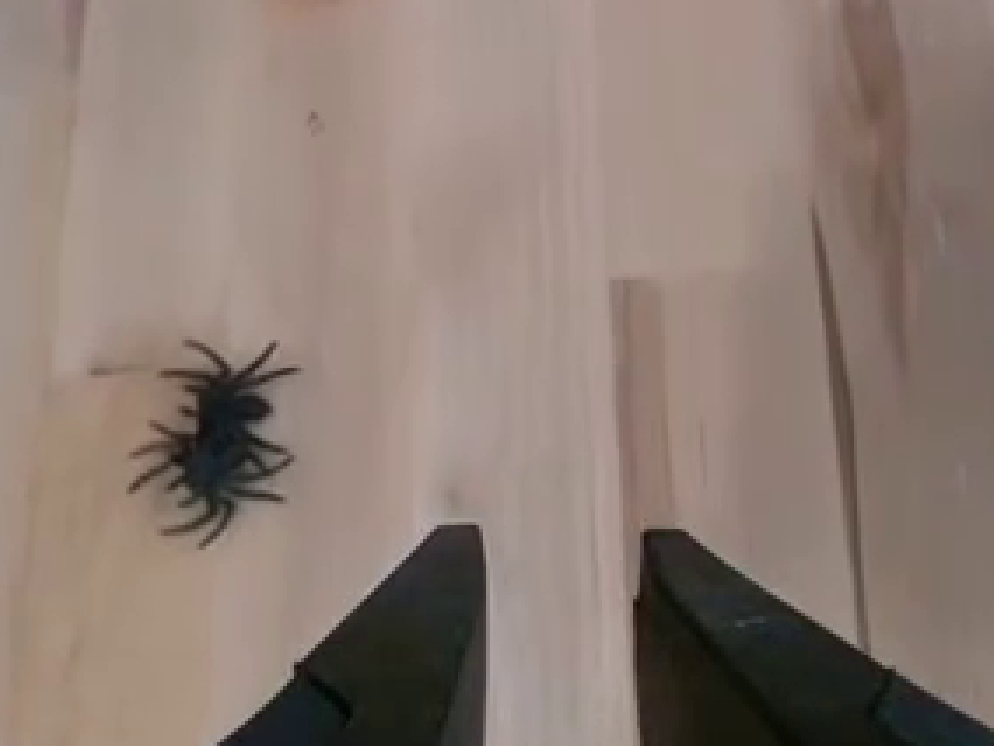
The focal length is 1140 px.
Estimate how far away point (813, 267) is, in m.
0.24
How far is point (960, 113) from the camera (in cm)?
24.2
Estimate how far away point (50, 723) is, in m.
0.24
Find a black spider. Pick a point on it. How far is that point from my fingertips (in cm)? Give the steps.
Where the fingertips would meet: at (583, 591), depth ~ 10.9 cm
Black spider: at (218, 457), depth ~ 25.0 cm
Ahead = object depth - fingertip depth = 25.0 - 10.9 = 14.1 cm
Right of the fingertips ~ -6.6 cm
Down from the fingertips ~ -0.5 cm
Total distance = sqrt(ahead**2 + right**2 + down**2) = sqrt(14.1**2 + (-6.6)**2 + (-0.5)**2) = 15.6 cm
